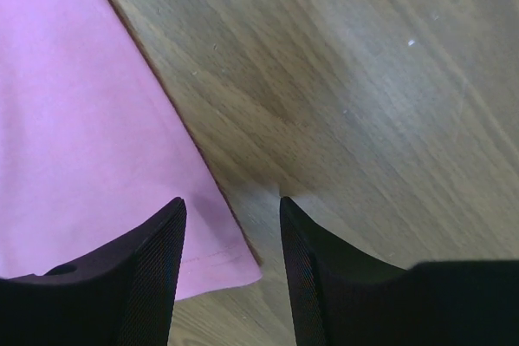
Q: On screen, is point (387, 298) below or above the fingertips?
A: below
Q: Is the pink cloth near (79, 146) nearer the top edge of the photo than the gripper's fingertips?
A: yes
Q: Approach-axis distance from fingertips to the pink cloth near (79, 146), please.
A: 25 mm
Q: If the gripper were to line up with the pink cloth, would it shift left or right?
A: left
